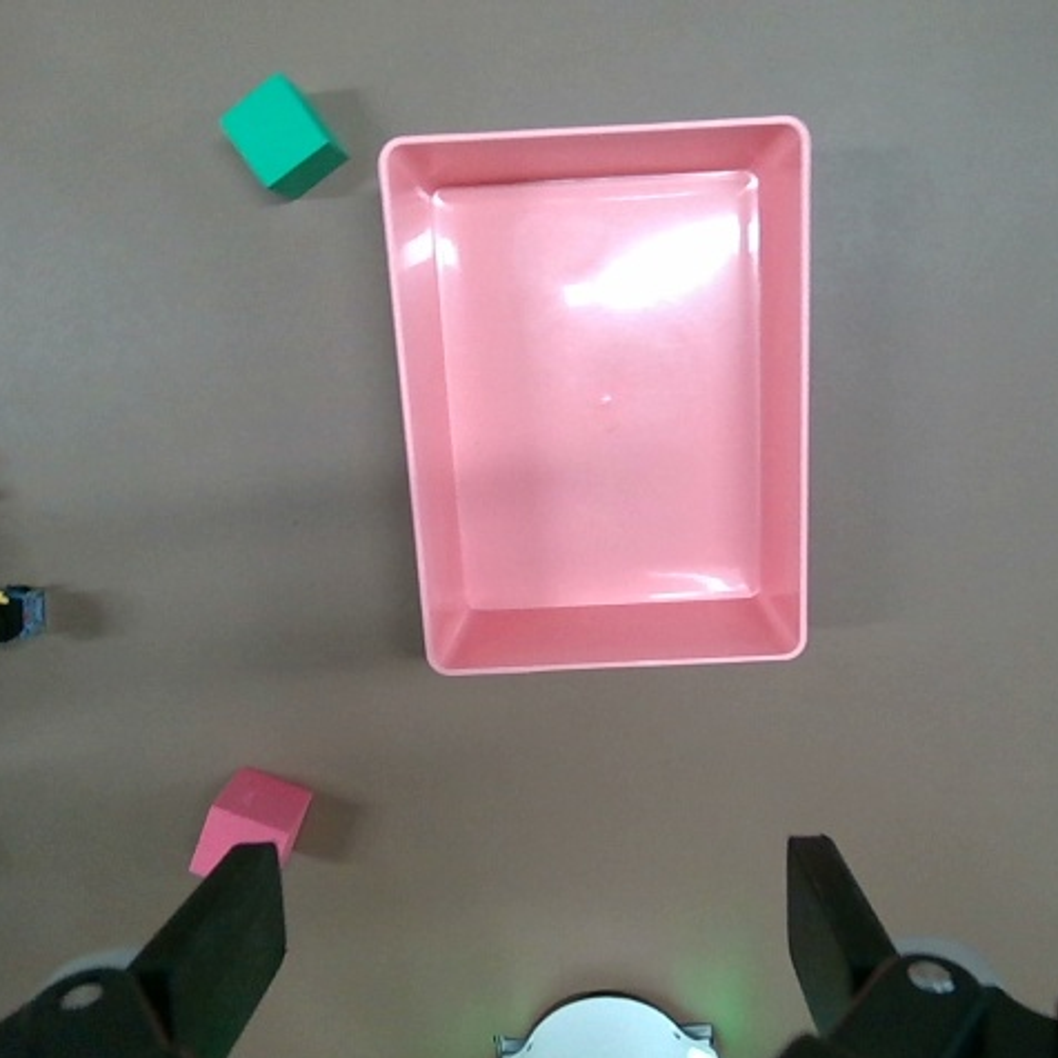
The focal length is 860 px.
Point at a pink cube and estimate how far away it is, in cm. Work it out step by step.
Position in the image: (258, 805)
Edges: (210, 815), (293, 846)
Apparent size = sqrt((293 - 210)^2 + (846 - 815)^2) = 89 px
True size: about 6.4 cm
Distance = focal length * true size / apparent size = 860 * 6.4 / 89 = 61.8 cm
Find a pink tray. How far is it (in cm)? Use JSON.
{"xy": [603, 283], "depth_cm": 58.8}
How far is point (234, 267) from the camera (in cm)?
59.0
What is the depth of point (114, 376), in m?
0.608
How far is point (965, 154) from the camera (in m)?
0.568
